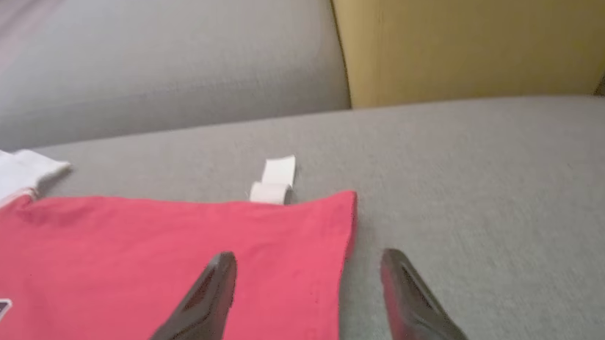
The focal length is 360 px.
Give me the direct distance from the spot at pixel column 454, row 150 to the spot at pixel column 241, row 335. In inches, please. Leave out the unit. 8.8
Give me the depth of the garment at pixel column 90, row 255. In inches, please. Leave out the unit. 9.6
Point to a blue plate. Not in the image
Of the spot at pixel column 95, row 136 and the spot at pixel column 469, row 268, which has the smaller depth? spot at pixel column 469, row 268
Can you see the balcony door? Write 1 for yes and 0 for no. 0
